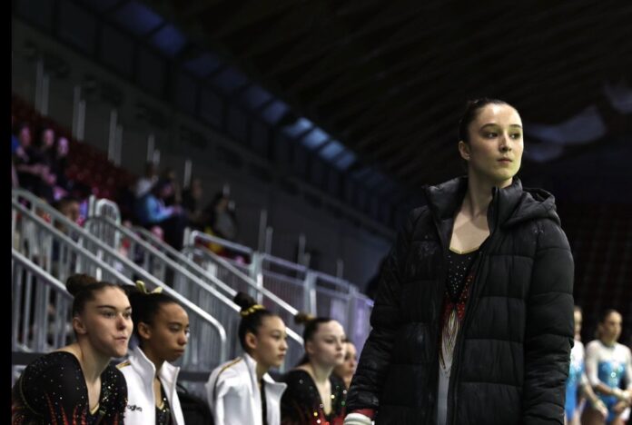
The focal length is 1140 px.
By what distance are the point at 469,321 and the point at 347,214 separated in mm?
25287

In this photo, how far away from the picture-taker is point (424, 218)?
11.4 feet

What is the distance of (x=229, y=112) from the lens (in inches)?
861

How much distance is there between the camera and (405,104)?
2645 cm

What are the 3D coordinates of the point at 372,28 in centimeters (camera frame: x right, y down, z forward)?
(104, -335, 2083)

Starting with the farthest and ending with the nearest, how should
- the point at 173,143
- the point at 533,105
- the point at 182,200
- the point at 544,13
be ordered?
the point at 533,105 > the point at 544,13 > the point at 173,143 > the point at 182,200

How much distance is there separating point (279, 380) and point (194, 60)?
1175 cm

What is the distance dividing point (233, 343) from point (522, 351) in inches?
266

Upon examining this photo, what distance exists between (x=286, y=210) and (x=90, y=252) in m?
15.2

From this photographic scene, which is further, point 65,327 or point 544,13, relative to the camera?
point 544,13

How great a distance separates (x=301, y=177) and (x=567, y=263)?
22244 mm

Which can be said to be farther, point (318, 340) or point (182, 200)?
point (182, 200)

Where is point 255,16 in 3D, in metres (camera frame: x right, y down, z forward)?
(-0.99, -3.22, 18.80)

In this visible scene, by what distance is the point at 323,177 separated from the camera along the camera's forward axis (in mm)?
27234

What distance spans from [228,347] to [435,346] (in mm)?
6428

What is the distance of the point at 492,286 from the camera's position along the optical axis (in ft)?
10.5

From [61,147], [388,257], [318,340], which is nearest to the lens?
[388,257]

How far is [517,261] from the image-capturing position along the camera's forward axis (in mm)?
3217

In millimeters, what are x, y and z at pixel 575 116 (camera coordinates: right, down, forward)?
(7626, -2818, 33594)

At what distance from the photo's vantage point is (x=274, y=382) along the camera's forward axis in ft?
22.7

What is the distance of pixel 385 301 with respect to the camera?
11.3 ft

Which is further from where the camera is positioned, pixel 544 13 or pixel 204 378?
pixel 544 13

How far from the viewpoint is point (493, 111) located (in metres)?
3.38
